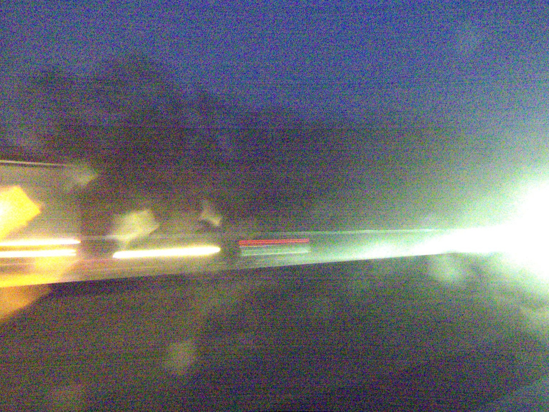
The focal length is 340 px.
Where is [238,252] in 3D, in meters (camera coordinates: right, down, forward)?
(-1.21, 1.53, 11.66)

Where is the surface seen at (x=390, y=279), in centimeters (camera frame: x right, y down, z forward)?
(122, 74, 348)

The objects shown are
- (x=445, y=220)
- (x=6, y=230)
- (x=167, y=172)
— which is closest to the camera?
(x=6, y=230)

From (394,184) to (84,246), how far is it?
42.5 metres

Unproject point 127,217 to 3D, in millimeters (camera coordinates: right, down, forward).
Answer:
(-13053, 957, 31020)

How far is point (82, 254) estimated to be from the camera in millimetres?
13104

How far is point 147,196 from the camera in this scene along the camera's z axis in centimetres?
3409

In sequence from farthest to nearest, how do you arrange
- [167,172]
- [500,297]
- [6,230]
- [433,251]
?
[167,172] → [6,230] → [433,251] → [500,297]

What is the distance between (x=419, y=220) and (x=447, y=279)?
4700 centimetres

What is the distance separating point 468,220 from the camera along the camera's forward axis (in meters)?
52.6

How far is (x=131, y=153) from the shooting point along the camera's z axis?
35.0m

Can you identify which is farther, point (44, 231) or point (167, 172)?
point (167, 172)

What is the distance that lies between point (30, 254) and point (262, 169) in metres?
31.9

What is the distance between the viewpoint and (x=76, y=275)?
13070mm

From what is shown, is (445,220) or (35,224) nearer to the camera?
(35,224)

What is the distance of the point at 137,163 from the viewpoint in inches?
1461

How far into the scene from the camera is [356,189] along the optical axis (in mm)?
50812

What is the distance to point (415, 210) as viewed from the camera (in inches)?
1982

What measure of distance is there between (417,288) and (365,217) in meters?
40.7

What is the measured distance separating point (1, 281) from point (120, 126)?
80.5 feet

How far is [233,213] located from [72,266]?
23.1 metres

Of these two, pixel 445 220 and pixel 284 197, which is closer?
pixel 284 197

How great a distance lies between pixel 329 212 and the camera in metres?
41.5
